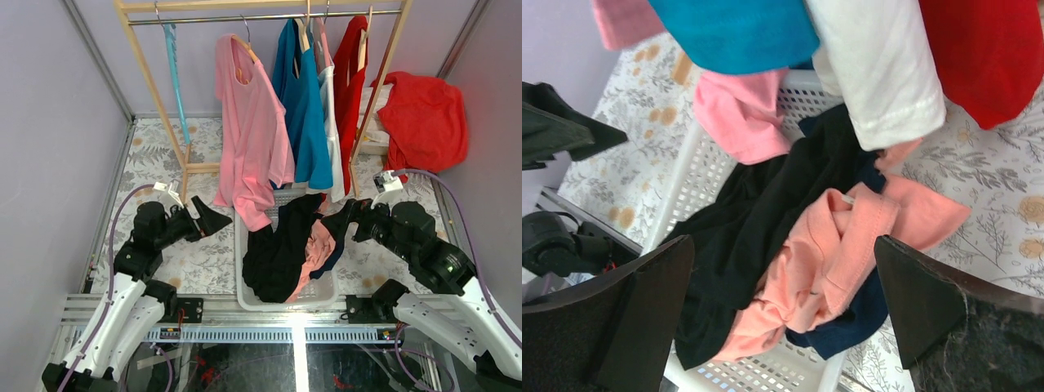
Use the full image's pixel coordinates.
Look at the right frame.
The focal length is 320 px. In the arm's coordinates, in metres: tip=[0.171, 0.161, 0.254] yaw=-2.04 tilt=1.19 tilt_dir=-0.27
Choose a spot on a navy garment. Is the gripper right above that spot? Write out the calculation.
Navy garment: pixel (856, 313)
Where the gripper would land: (839, 256)
Gap right in the picture ≈ 0.004 m
Gap up in the picture ≈ -0.039 m
Picture right, in the arm's axes = (cos(yaw), sin(yaw)) = (cos(-2.04), sin(-2.04)) = (-0.452, -0.892)
Picture up, in the arm's axes = (-sin(yaw), cos(yaw)) = (0.892, -0.452)
Move = gap right * picture right + gap up * picture up = 0.004 * (-0.452, -0.892) + (-0.039) * (0.892, -0.452) = (-0.037, 0.014) m
Goal = tip + move = (0.171, 0.161) + (-0.037, 0.014) = (0.134, 0.175) m
Length of the move = sqrt((-0.037)^2 + 0.014^2) = 0.040 m
Lined up (within 0.02 m)? 0.040 >= 0.02, so no
